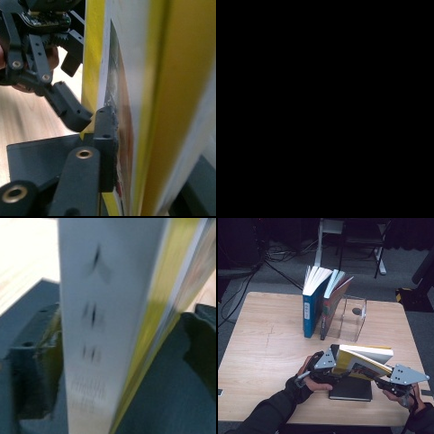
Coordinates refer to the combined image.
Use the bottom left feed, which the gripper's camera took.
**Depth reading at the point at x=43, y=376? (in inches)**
About 3.1 in.

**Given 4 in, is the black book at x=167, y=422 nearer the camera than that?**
No.

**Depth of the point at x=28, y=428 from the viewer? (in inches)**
About 5.7 in.

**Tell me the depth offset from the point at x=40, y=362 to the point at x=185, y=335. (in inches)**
About 4.8 in.

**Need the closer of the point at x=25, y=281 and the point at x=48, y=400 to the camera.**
The point at x=48, y=400.

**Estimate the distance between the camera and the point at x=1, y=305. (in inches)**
About 11.4 in.

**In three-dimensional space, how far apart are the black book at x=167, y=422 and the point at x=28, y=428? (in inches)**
About 3.2 in.

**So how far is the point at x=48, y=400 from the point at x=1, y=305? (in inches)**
About 9.3 in.

